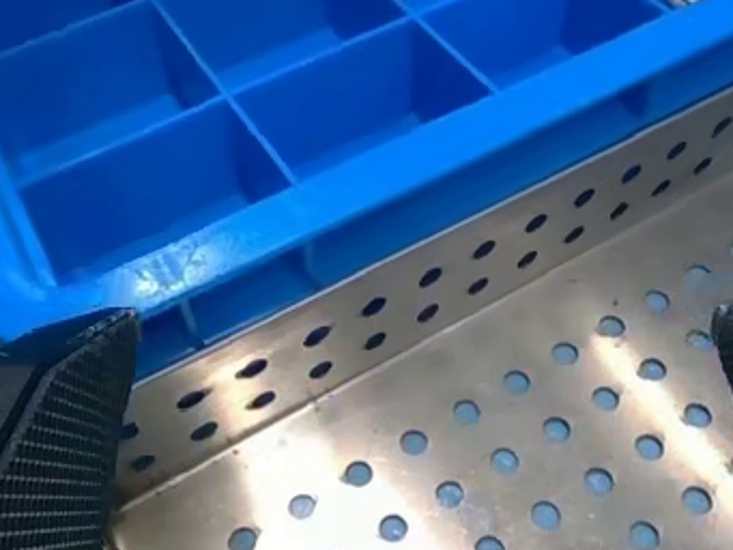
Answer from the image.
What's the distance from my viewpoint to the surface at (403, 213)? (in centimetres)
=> 18.3cm
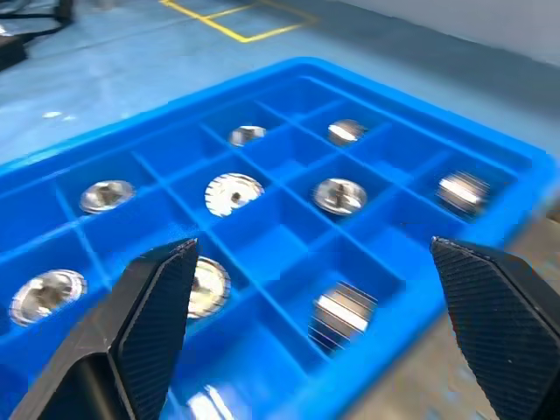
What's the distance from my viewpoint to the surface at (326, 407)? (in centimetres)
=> 11.6cm
